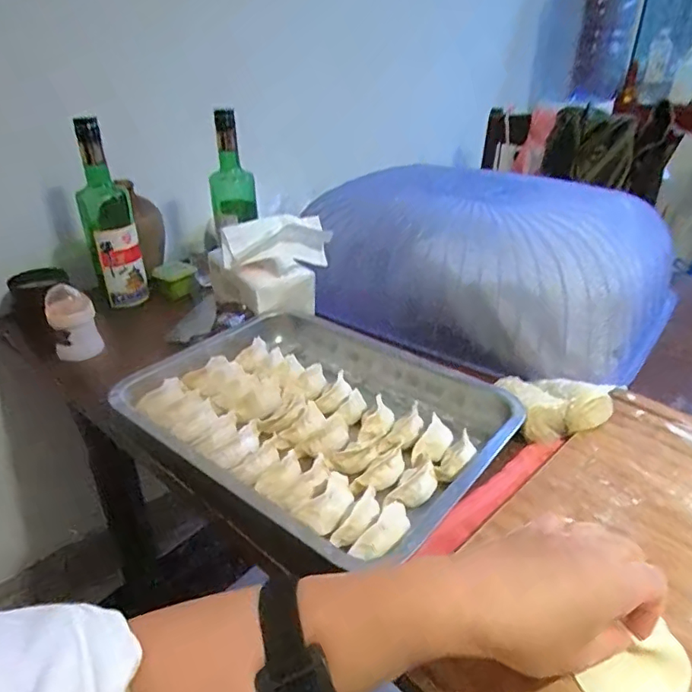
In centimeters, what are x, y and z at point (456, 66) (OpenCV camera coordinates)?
(33.6, -85.0, 161.7)

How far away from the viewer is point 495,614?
0.277 meters

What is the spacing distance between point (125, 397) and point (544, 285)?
46.4 cm

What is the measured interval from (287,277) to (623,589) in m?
0.527

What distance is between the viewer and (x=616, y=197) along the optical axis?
774 millimetres

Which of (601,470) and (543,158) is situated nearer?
(601,470)

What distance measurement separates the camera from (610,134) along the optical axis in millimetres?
1156

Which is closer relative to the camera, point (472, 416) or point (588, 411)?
point (588, 411)

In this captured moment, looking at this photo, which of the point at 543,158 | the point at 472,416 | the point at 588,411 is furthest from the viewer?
the point at 543,158

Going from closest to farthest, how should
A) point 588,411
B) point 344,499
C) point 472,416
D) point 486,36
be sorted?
point 344,499
point 588,411
point 472,416
point 486,36

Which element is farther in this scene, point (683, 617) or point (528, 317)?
point (528, 317)

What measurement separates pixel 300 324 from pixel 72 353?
295mm

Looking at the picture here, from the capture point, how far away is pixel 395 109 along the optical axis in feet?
5.438

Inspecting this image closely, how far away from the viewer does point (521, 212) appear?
67.6 cm

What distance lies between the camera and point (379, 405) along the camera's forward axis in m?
0.548

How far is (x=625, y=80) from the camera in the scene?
1740 millimetres

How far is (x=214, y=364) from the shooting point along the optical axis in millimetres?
609

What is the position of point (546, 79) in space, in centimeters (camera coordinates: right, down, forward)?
(69.9, -93.0, 185.6)

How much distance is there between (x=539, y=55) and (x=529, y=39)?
8.6 centimetres

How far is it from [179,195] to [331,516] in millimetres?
713

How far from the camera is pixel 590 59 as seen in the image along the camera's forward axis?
5.276 feet

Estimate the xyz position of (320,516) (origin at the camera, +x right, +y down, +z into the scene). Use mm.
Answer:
(-21, 138, 431)

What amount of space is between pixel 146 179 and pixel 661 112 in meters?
1.017
